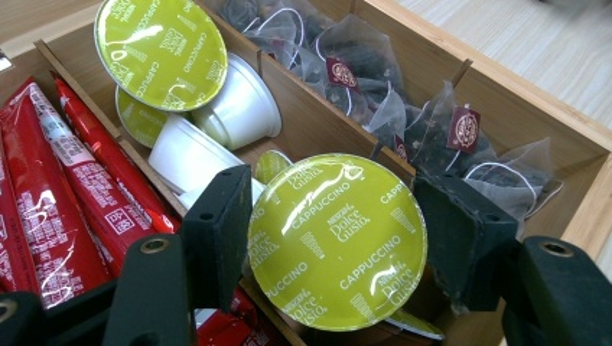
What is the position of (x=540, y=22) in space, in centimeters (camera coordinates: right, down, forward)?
(22.0, -14.2, 29.2)

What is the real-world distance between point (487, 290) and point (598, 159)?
10.3 centimetres

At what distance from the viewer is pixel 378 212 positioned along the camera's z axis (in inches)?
3.33

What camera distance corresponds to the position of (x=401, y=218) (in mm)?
85

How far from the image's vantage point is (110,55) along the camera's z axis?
0.12 meters

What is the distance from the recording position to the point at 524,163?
0.14 meters

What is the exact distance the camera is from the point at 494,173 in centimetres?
14.6

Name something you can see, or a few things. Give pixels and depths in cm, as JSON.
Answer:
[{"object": "green-lidded cappuccino capsule", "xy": [339, 250], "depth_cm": 8.0}]

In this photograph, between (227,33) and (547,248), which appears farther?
(227,33)

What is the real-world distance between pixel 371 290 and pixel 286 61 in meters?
0.12

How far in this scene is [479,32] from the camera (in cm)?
27.9

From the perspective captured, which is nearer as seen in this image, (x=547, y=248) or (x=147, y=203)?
(x=547, y=248)

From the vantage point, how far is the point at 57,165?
10.8cm

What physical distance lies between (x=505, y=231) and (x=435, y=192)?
2.2 centimetres

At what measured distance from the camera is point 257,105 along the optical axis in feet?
0.52

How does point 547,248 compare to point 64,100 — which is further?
point 64,100

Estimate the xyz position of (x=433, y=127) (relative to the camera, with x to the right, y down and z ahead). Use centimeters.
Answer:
(6.3, -2.3, 15.4)

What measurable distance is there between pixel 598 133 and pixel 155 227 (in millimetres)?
180
